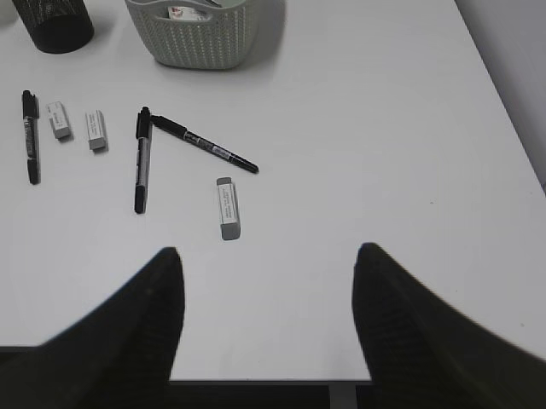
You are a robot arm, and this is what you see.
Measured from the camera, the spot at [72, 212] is 40.2 cm away.
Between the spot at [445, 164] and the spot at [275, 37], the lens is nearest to the spot at [445, 164].
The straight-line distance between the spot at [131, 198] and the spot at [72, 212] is 5.5 cm.
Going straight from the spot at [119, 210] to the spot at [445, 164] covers 32.9 cm.
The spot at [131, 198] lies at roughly 41.1 cm from the camera.
